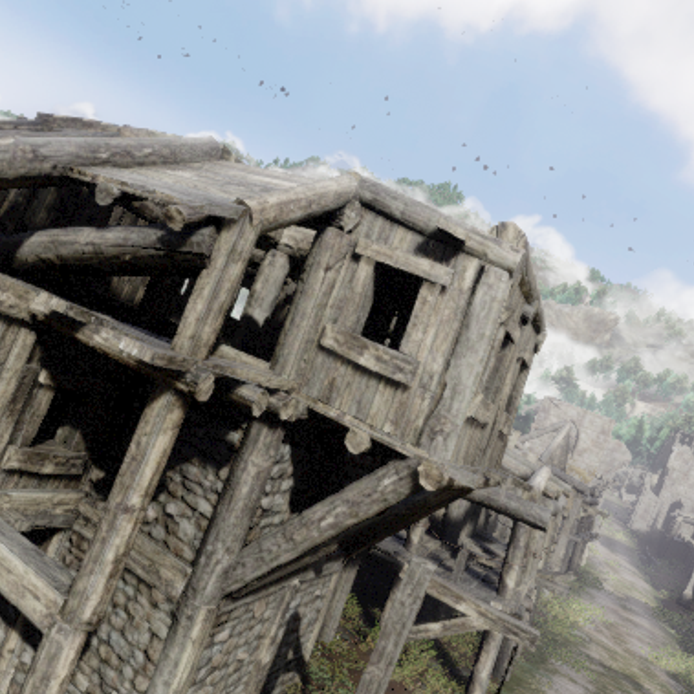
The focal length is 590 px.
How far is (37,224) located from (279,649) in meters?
9.53

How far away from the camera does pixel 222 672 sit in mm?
8646

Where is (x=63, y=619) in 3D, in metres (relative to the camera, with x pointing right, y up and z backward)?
(-2.86, -2.75, -5.54)

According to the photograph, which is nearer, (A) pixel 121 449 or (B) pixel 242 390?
(B) pixel 242 390

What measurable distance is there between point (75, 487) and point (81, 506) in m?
0.29

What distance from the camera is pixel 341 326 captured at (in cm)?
781

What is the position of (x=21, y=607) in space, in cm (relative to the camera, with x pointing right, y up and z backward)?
(-341, -272, -569)

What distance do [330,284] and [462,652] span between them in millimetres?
13736

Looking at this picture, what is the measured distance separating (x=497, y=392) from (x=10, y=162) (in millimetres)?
7029

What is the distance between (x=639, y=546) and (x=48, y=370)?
71.7m

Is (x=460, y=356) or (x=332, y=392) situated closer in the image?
(x=460, y=356)

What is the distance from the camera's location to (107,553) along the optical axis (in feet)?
18.4

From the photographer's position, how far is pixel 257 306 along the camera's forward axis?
431 inches

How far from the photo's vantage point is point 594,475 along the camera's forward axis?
55221mm

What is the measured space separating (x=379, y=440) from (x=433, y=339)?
139cm

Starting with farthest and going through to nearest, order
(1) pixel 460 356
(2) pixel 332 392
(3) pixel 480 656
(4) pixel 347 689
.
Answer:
(3) pixel 480 656
(4) pixel 347 689
(2) pixel 332 392
(1) pixel 460 356

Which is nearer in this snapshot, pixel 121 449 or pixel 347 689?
pixel 121 449

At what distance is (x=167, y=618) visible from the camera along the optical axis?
7615mm

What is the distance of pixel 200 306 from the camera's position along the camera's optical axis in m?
5.86

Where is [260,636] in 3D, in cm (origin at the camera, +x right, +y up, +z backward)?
(-146, -476, -956)

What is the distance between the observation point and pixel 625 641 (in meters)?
26.5

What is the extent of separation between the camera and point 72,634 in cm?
552

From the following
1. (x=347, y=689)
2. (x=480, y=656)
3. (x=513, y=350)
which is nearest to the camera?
(x=513, y=350)
